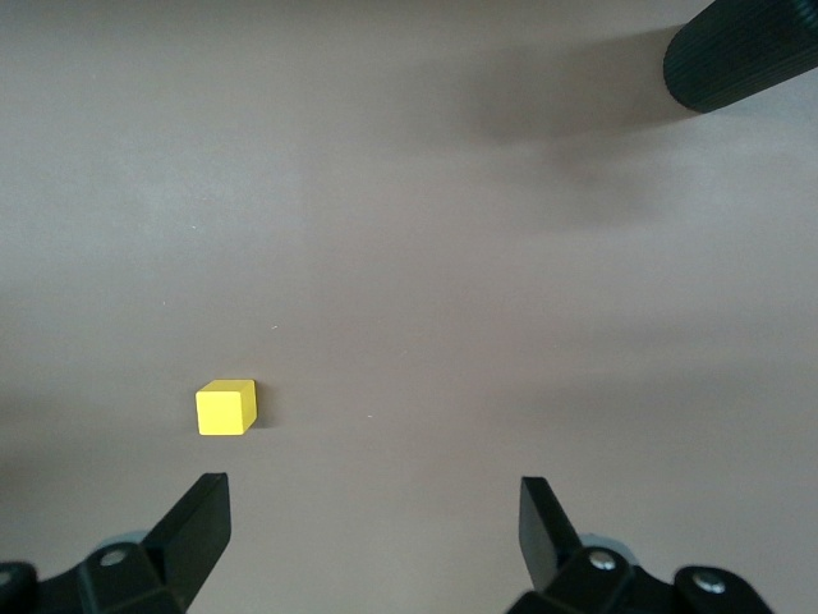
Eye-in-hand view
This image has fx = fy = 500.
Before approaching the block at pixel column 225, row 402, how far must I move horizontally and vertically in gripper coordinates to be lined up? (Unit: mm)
Left 186 millimeters; down 83 millimeters.
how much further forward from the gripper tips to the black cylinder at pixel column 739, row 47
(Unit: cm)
25.8 centimeters.
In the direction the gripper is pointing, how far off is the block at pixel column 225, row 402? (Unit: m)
0.361 meters.
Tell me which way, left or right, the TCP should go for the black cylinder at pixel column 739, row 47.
Right.
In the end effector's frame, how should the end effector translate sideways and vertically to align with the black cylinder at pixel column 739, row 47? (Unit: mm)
Right 277 millimeters; up 242 millimeters.
